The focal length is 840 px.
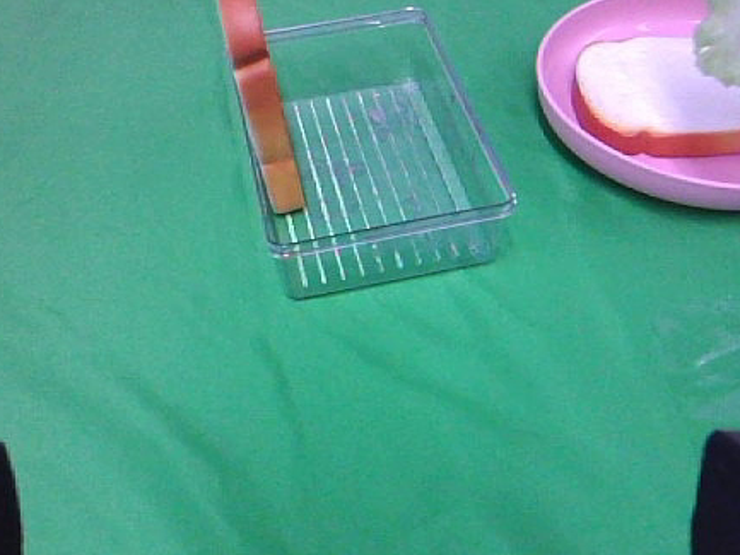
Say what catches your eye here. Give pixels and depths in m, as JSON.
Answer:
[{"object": "green desk", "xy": [120, 381], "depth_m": 0.428}]

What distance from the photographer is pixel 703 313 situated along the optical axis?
1.476ft

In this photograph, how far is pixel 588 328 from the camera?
445mm

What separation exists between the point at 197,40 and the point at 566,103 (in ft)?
0.89

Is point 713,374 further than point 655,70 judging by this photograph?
No

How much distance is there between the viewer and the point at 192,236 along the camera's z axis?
0.49 meters

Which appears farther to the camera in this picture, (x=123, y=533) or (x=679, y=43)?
(x=679, y=43)

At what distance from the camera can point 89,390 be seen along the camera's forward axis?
42.6cm

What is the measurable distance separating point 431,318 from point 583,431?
0.318ft

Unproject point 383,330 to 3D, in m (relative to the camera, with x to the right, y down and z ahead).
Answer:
(0.007, 0.028, 0.446)

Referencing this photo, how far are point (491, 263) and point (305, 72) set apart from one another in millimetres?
195

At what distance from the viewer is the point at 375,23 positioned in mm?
553

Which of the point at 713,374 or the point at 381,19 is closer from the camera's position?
the point at 713,374

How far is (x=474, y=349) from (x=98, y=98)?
32.2 cm

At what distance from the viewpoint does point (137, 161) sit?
1.760 ft

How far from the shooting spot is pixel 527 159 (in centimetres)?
53.0

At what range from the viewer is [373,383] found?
42.5 centimetres

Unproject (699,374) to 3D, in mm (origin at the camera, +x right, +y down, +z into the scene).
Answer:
(164, 48, 426)
